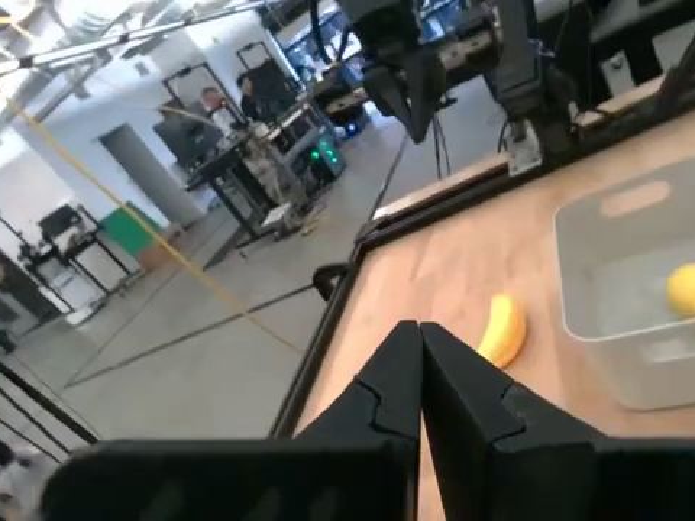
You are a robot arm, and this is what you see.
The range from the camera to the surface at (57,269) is five hundred forty-five centimetres.
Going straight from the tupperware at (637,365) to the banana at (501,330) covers fifteen centimetres.
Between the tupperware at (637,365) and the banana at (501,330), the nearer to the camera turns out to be the tupperware.
